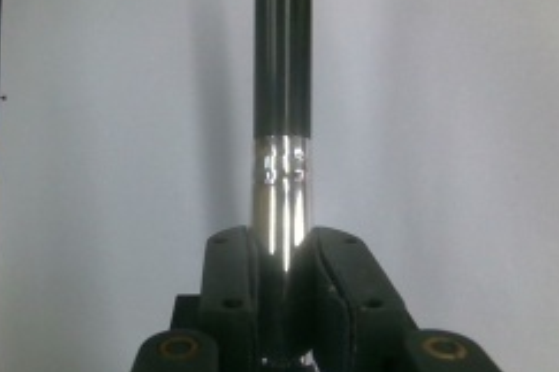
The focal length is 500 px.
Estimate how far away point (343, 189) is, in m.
0.17
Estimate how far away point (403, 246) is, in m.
0.17
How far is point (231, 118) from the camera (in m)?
0.18
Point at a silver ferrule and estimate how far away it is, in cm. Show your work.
Pixel: (281, 173)
Edges: (280, 136), (280, 262)
Span in pixels = 262 - 136 = 126 px
Actual span: about 2.2 cm
Depth = focal length * actual span / span in pixels = 500 * 2.2 / 126 = 8.7 cm
